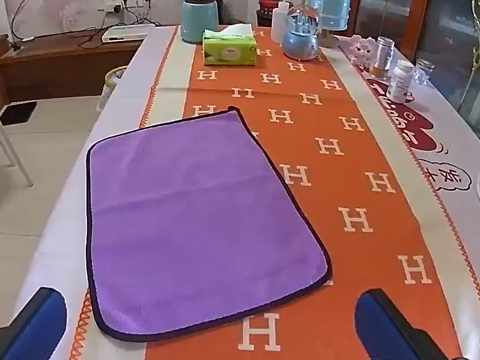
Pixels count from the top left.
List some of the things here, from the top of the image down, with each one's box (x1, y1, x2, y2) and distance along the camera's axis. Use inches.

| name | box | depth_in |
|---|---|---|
| white plastic bottle | [271, 1, 290, 44] | 35.4 |
| green tissue box | [203, 31, 257, 66] | 31.3 |
| white plastic bottle | [387, 59, 414, 103] | 27.1 |
| purple cloth | [87, 108, 330, 341] | 17.6 |

